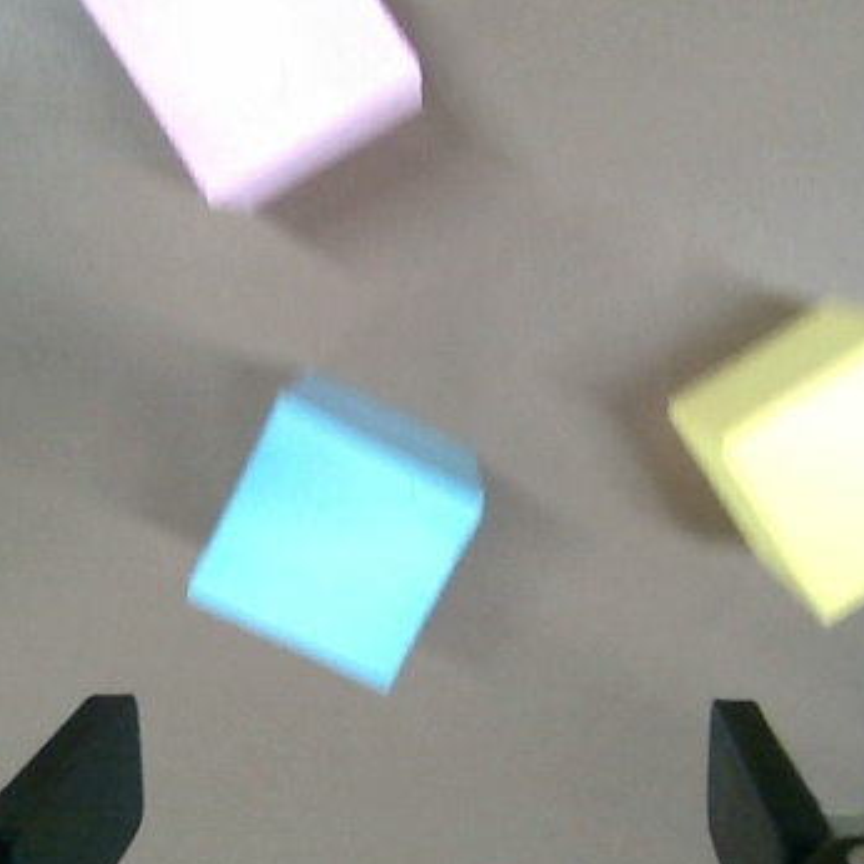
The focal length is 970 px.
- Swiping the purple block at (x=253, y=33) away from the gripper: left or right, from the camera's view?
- left
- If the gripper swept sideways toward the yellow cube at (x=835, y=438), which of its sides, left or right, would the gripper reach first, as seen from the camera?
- left
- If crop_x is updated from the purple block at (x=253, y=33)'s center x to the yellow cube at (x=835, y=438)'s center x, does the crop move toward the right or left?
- right
